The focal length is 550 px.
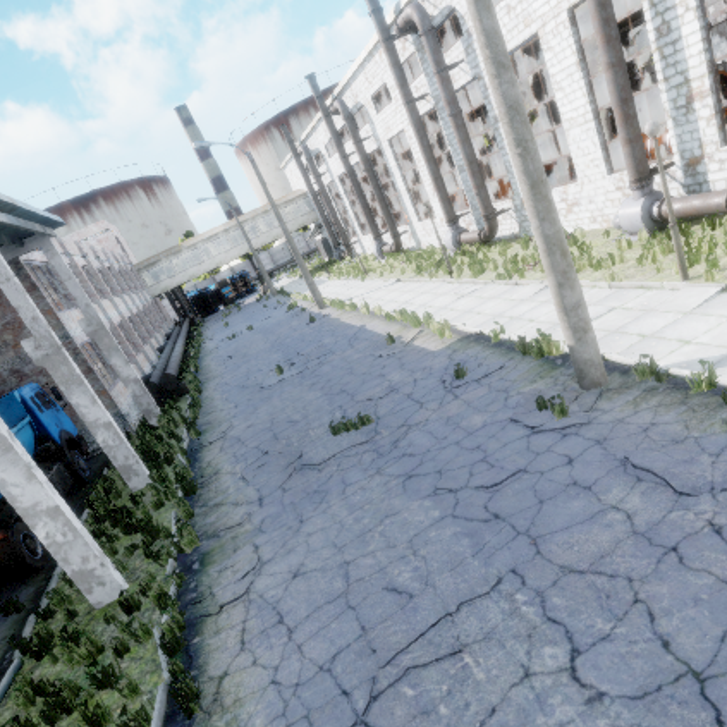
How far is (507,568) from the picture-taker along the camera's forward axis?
6.36 meters

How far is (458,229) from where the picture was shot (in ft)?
97.4

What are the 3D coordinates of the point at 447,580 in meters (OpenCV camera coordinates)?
(1.06, 2.72, 6.57)

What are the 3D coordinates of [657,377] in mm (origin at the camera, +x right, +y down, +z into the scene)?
(4785, 259, 8768)

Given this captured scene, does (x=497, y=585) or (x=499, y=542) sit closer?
(x=497, y=585)

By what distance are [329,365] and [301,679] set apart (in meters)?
13.9

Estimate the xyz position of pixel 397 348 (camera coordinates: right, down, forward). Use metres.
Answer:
(1.14, -0.40, 17.74)

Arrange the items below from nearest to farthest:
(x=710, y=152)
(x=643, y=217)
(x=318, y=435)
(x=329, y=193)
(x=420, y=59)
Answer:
(x=318, y=435)
(x=710, y=152)
(x=643, y=217)
(x=420, y=59)
(x=329, y=193)

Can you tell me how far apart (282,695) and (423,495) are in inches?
147

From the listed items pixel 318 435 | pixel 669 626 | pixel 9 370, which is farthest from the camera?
pixel 9 370

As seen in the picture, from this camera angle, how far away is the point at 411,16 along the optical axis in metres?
24.2

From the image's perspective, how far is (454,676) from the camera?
524 centimetres

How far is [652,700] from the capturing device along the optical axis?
4.19m

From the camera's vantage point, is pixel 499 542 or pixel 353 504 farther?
pixel 353 504

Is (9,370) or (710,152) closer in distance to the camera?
(710,152)

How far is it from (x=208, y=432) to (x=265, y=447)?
4.65 meters

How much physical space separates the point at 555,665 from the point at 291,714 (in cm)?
293

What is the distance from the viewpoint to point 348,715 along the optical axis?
5.31 m

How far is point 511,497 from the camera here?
766 centimetres

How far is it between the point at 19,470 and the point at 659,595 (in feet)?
31.7

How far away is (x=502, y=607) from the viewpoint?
581 centimetres

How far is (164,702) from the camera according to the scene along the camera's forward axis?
6.68 m

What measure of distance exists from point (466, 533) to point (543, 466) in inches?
65.6
